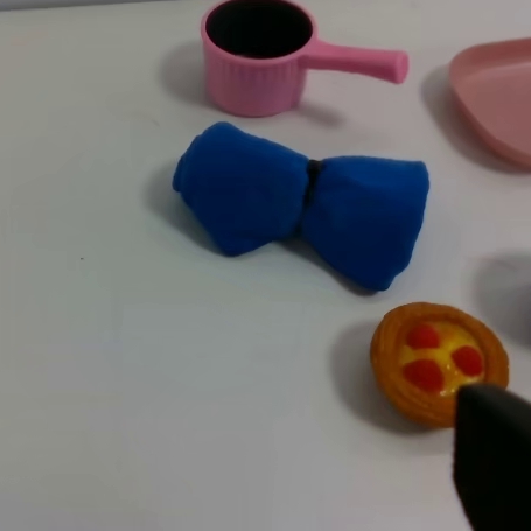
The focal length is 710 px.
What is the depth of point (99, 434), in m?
0.405
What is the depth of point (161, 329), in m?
0.450
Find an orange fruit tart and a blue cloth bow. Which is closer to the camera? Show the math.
Orange fruit tart: pixel (439, 362), depth ~ 38.7 cm
Blue cloth bow: pixel (305, 202), depth ~ 45.8 cm
Comparison: 38.7 < 45.8
Answer: orange fruit tart
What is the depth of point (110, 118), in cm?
58.9
